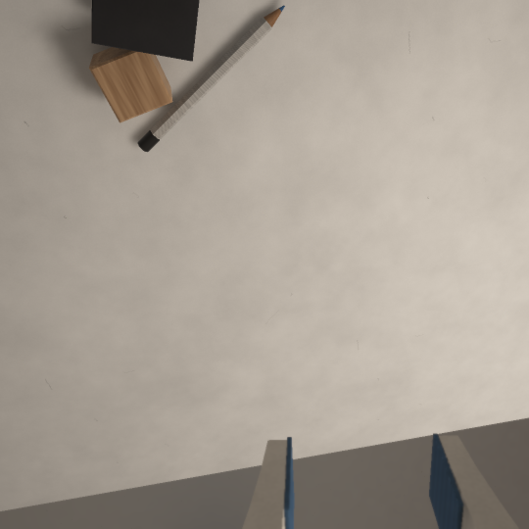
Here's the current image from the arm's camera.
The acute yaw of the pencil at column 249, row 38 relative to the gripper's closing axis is 38°.
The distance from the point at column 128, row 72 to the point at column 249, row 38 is 82 millimetres.
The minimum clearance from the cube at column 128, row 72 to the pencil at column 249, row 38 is 9 millimetres.
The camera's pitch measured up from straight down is 36°.
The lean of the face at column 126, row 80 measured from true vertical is 90°.
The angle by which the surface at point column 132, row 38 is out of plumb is 90°.
